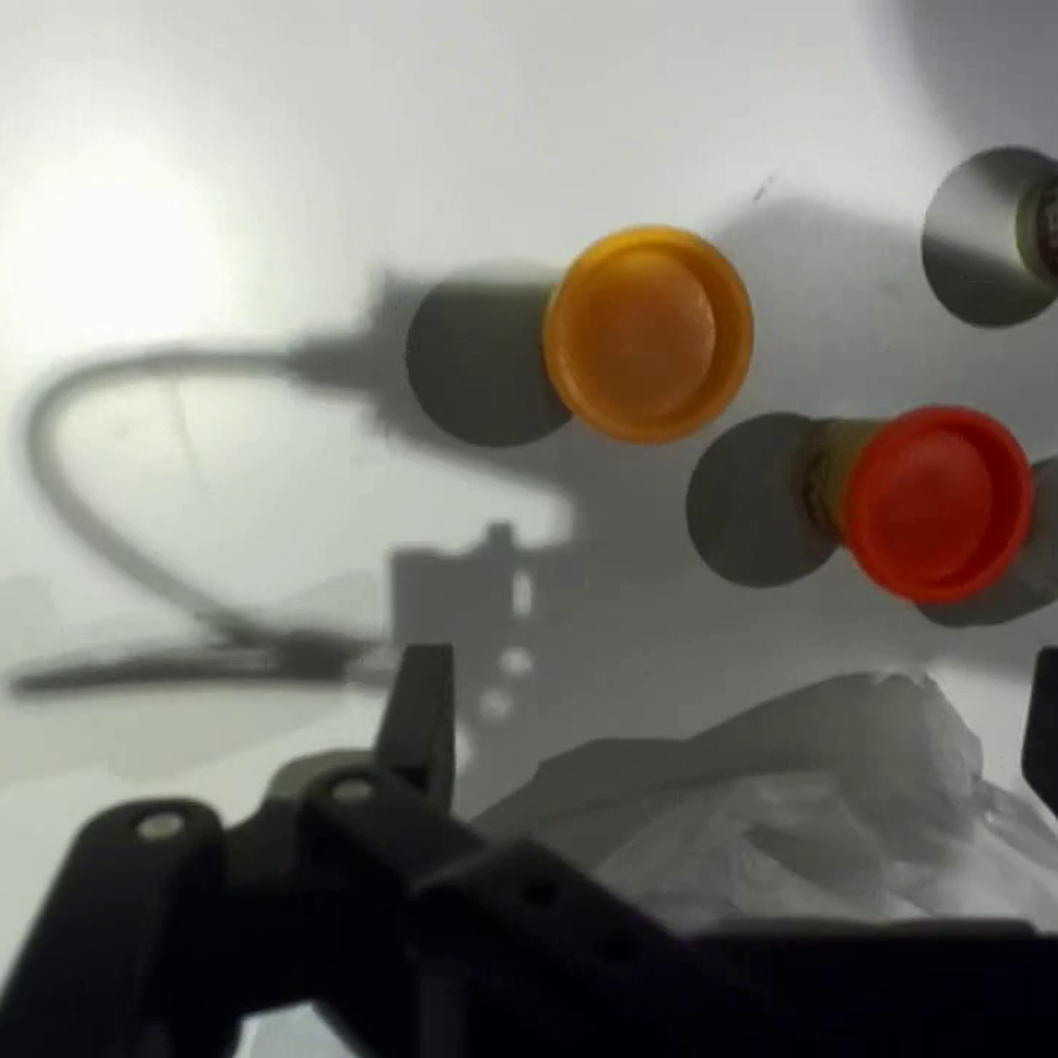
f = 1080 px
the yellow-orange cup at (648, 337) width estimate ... 2.0in
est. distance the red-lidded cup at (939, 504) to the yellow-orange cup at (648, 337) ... 3.6in
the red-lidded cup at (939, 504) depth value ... 11.1in
